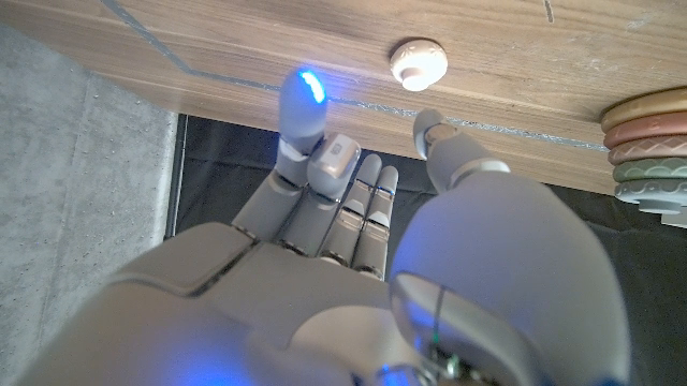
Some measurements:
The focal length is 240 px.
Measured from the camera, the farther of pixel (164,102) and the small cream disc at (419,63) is pixel (164,102).
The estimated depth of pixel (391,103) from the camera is 32.6 centimeters.
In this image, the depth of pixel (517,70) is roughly 21.7 centimeters.
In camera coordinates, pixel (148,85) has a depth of 42.6 centimeters.
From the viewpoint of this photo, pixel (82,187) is 43.1 centimeters away.
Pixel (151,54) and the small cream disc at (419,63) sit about 33.8 centimeters from each other.
